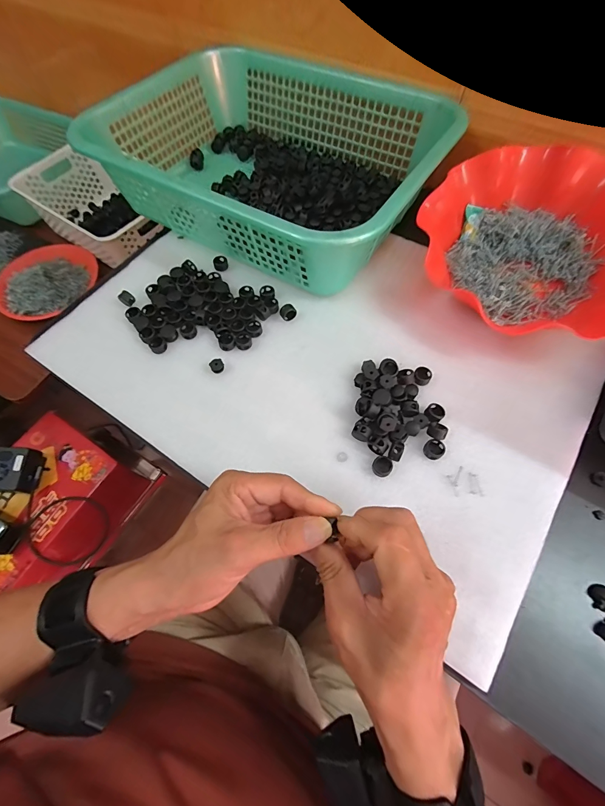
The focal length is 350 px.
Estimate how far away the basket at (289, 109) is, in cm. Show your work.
Edges: (80, 113), (381, 245)
Actual span ≈ 40.6 cm
Span in pixels = √((381 − 80)² + (245 − 113)²) = 329 px
Distance from the camera = focal length × actual span ÷ span in pixels = 350 × 40.6 ÷ 329 = 43.2 cm
